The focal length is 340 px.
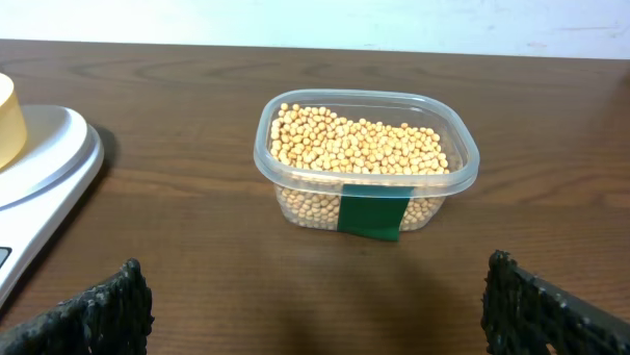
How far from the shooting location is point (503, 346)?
8.1 cm

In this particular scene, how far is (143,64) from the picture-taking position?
0.493m

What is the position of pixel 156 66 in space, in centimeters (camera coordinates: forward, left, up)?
(48.8, 23.2, 16.3)

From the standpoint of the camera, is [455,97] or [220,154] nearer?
[220,154]

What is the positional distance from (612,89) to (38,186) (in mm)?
675

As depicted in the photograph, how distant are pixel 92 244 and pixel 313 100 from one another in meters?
0.208

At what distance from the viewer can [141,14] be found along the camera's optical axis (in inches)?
20.48

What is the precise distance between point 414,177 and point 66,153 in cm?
27.7

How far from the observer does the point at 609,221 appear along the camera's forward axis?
286 millimetres

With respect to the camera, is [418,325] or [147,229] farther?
[147,229]

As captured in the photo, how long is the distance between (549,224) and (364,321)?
18.4cm

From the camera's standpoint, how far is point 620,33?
0.552 meters

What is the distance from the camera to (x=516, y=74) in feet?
1.645

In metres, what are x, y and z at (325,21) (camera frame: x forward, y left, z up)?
(0.531, -0.017, 0.246)

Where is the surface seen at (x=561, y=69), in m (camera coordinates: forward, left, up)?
(0.519, -0.380, 0.167)

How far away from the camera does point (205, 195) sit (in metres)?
0.296

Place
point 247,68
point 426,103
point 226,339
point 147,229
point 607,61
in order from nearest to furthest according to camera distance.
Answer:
point 226,339 < point 147,229 < point 426,103 < point 247,68 < point 607,61

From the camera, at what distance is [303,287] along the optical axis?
0.232 metres

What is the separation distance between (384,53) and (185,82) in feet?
1.015

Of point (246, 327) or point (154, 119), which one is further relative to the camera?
point (154, 119)

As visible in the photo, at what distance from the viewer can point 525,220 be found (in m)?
0.285

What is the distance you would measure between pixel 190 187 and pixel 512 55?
544mm

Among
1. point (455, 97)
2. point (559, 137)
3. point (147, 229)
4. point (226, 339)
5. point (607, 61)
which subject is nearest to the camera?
point (226, 339)
